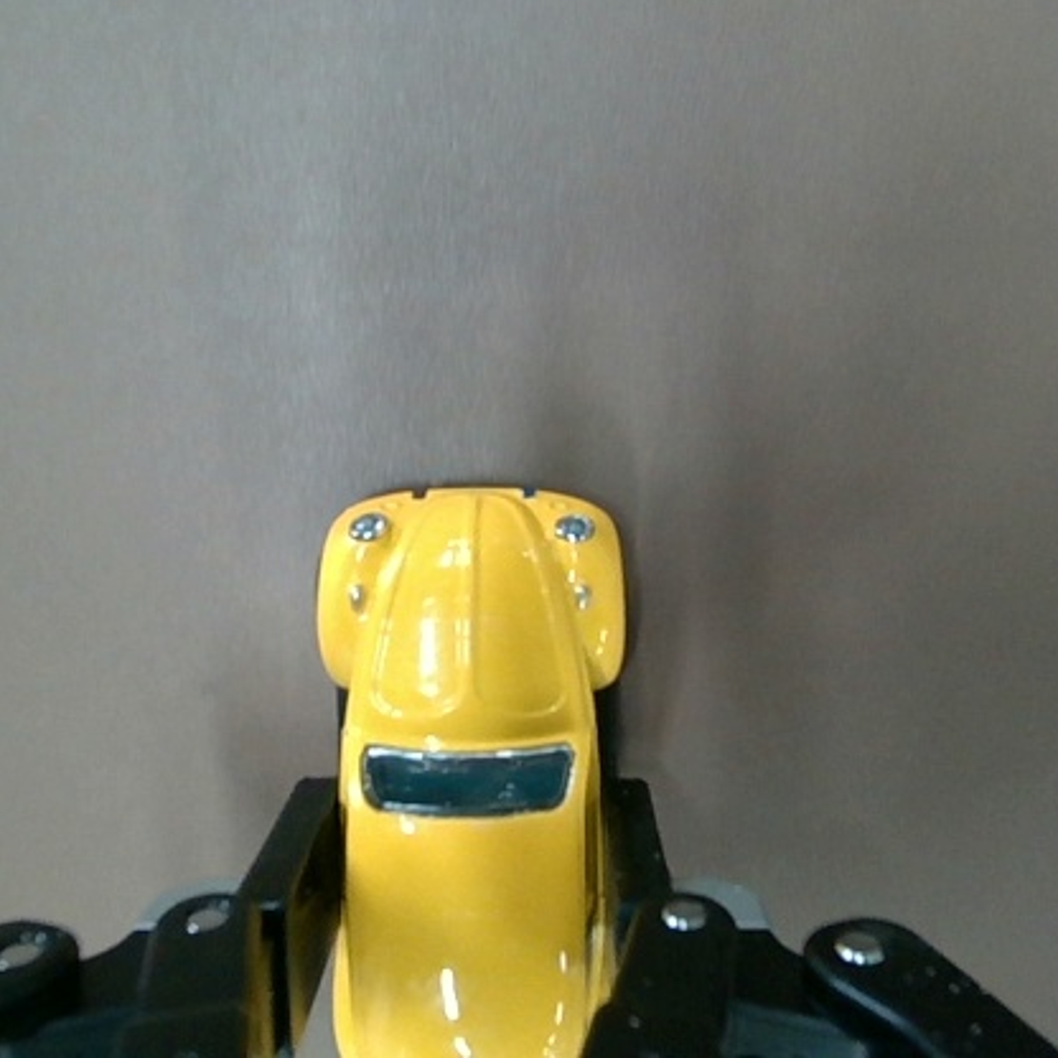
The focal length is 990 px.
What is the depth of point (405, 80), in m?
0.160
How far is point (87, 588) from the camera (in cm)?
17.0
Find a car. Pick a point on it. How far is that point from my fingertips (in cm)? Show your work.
Where the fingertips would meet: pixel (469, 831), depth ≈ 16.4 cm
Car: pixel (471, 776), depth ≈ 13.7 cm
Ahead = object depth - fingertip depth = 13.7 - 16.4 = -2.7 cm
Right of the fingertips ≈ 0.2 cm
Down from the fingertips ≈ -1.8 cm
Total distance = sqrt(ahead^2 + right^2 + down^2) = sqrt((-2.7)^2 + 0.2^2 + (-1.8)^2) = 3.3 cm
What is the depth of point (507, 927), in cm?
13.5
